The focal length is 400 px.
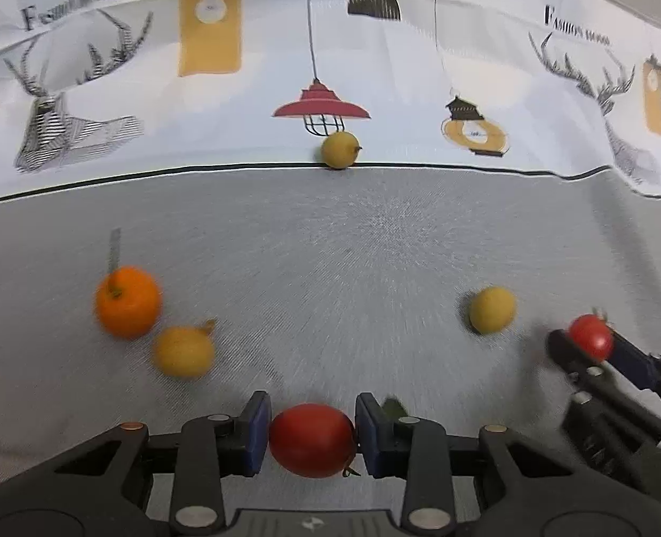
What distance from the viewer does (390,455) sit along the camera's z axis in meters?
0.094

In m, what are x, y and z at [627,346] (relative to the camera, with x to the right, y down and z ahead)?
(0.176, 0.041, 0.182)

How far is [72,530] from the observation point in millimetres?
44

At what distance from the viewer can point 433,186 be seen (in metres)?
0.292

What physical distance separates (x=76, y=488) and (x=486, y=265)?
257 millimetres

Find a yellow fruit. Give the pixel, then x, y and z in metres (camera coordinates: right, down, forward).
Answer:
(183, 351), at (-0.073, 0.040, 0.184)

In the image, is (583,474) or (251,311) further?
(251,311)

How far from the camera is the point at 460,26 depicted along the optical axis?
37.5 cm

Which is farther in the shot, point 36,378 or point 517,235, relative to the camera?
point 517,235

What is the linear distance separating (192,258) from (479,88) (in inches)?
13.30

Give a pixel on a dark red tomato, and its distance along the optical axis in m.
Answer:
(312,439), 0.119 m

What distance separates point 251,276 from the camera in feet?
0.761

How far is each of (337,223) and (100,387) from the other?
17.8 cm

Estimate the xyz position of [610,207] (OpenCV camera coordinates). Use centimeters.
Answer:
(26.0, -6.3, 30.0)

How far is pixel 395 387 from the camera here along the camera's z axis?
0.203 meters

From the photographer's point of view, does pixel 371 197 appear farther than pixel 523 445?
Yes

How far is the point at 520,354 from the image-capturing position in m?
0.222

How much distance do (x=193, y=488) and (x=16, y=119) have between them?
1.351ft

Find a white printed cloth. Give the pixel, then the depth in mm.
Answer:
(379, 82), 354 mm

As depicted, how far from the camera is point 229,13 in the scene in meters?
0.331
